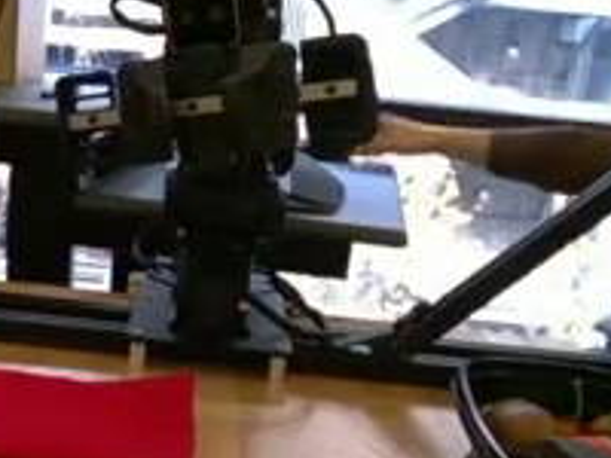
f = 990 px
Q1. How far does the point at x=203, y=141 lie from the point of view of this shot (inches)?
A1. Estimated at 23.0 inches.

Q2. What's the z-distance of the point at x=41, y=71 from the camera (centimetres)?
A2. Roughly 139.1 centimetres.

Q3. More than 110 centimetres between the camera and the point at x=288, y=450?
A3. no

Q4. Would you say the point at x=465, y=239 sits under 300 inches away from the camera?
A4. yes

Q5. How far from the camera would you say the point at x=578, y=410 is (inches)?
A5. That's 27.8 inches.

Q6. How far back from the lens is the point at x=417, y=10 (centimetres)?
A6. The point at x=417, y=10 sits about 345.3 centimetres away.

